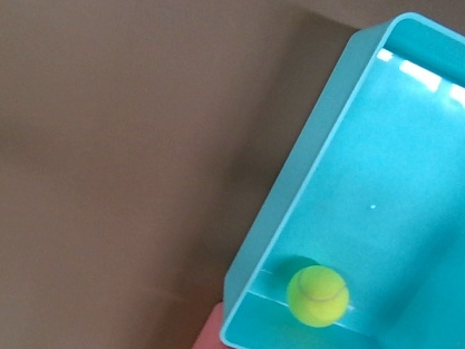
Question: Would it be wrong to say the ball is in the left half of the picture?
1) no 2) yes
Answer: 2) yes

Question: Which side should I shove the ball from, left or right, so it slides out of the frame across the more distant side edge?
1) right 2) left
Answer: 1) right

